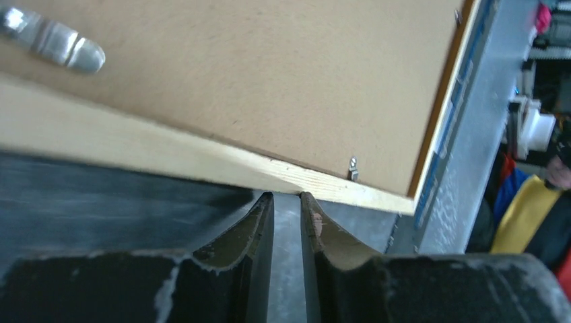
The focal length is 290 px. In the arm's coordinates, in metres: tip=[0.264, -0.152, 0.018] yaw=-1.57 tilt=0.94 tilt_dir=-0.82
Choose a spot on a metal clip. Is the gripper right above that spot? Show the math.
Metal clip: at (42, 35)
Spot straight below the gripper: (269, 192)
Offset right in the image ~ -0.083 m
Offset up in the image ~ 0.072 m
Image right, in the arm's axes = (cos(yaw), sin(yaw)) = (cos(-1.57), sin(-1.57)) = (0.001, -1.000)
Image up, in the arm's axes = (-sin(yaw), cos(yaw)) = (1.000, 0.001)
Move = offset right * image right + offset up * image up = -0.083 * (0.001, -1.000) + 0.072 * (1.000, 0.001) = (0.072, 0.083) m
Goal = tip + move = (0.264, -0.152) + (0.072, 0.083) = (0.336, -0.069) m
Distance to move = sqrt(0.072**2 + 0.083**2) = 0.110 m
Lined up (within 0.02 m)? 0.110 >= 0.02, so no
